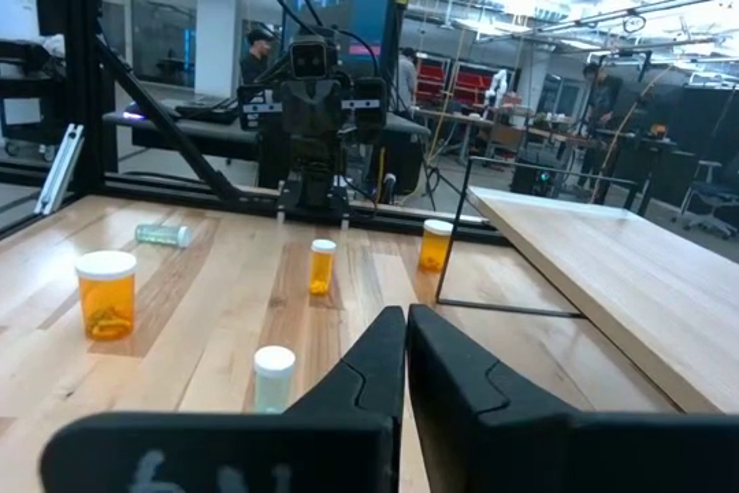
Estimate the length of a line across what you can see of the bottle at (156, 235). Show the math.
Real span ~ 7.1 cm
Endpoints: (135, 234), (189, 237)
Span in the image = sqrt((189 - 135)**2 + (237 - 234)**2) = 54 px
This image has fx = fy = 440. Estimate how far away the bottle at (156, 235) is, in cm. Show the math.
Distance from the camera = focal length * real span / span in the image = 440 * 7.1 / 54 = 57.9 cm
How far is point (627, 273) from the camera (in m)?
0.299
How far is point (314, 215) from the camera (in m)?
0.742
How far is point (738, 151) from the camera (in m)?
4.266
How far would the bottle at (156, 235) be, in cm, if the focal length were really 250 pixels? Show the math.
Distance from the camera = focal length * real span / span in the image = 250 * 7.1 / 54 = 32.9 cm
